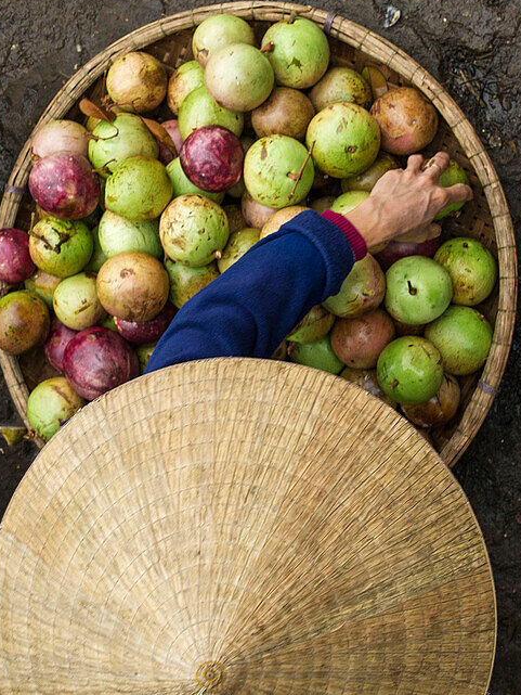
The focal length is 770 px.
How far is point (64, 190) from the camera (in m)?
2.004
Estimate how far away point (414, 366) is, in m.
1.950
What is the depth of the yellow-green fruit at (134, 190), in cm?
197.8
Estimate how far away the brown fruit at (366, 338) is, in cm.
200.2
